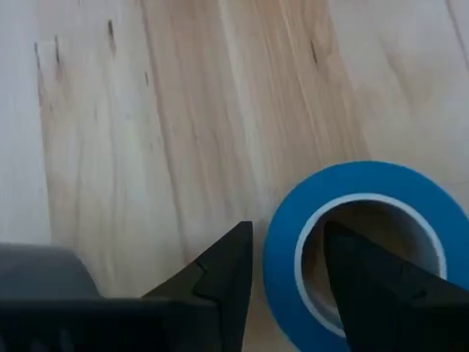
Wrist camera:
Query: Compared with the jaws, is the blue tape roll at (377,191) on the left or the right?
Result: Right
